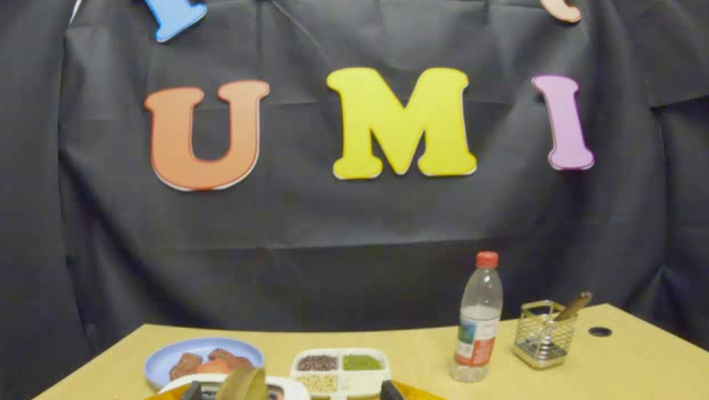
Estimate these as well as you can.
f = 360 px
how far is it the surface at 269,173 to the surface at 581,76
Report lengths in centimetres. 100.3
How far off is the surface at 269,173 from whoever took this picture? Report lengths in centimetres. 84.6
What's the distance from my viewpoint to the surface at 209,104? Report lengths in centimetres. 83.3
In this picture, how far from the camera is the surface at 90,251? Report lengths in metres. 0.721
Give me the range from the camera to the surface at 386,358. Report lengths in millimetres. 577
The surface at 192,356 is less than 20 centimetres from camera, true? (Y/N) N
